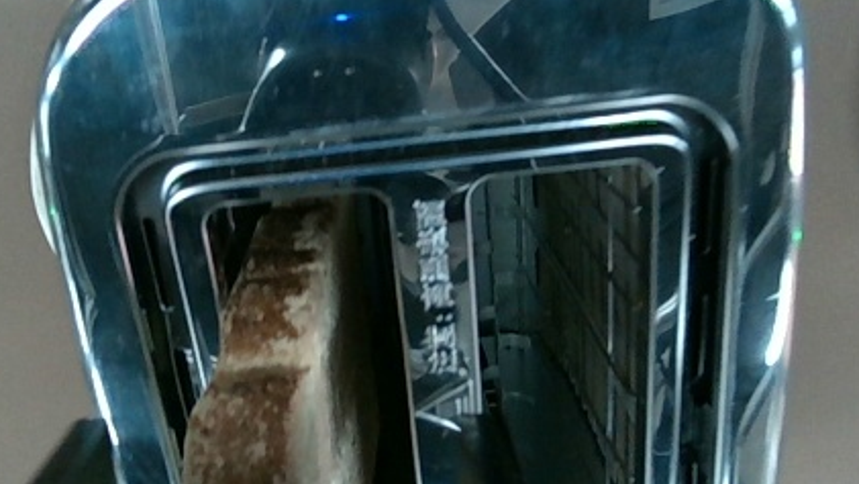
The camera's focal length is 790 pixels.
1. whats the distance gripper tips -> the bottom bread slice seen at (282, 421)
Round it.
3 centimeters
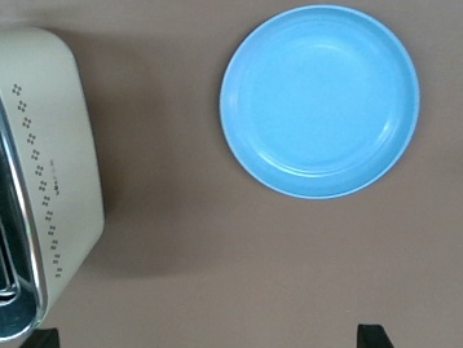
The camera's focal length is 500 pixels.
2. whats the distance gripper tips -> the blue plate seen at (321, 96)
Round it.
38 centimeters
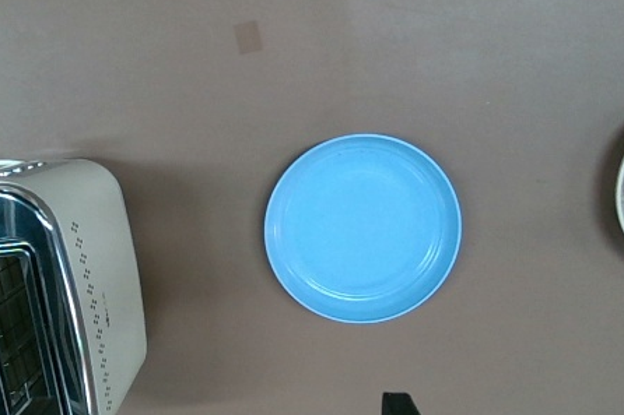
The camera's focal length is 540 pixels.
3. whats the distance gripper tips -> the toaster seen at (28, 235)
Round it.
29 centimeters
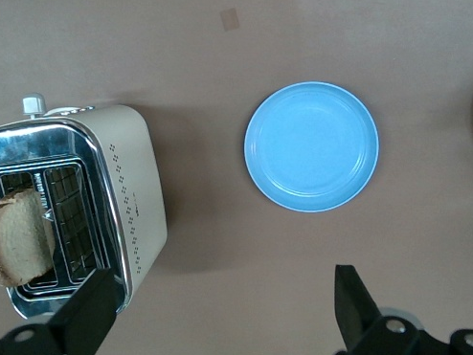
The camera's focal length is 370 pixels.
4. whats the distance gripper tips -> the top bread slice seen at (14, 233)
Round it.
34 centimeters
